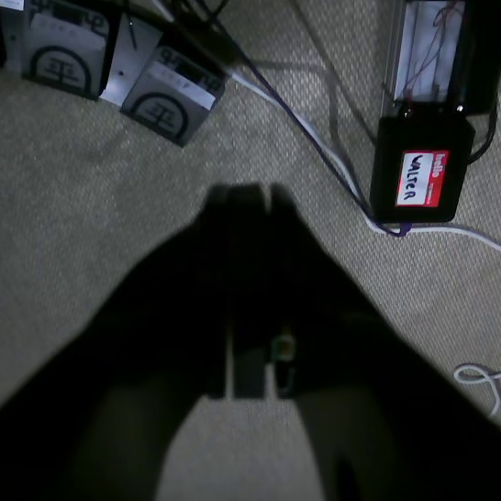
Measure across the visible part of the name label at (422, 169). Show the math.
Actual size: about 7.0 cm
Edge pixels: (415, 206), (427, 150)
Apparent size = sqrt((427 - 415)^2 + (206 - 150)^2) = 57 px
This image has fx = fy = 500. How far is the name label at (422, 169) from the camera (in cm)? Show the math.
Depth = focal length * actual size / apparent size = 500 * 7.0 / 57 = 61.4 cm
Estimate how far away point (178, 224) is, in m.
0.748
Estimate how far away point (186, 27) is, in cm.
57.9
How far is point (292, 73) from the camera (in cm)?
61.2
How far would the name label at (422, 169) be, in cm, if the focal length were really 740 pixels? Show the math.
Depth = focal length * actual size / apparent size = 740 * 7.0 / 57 = 90.9 cm
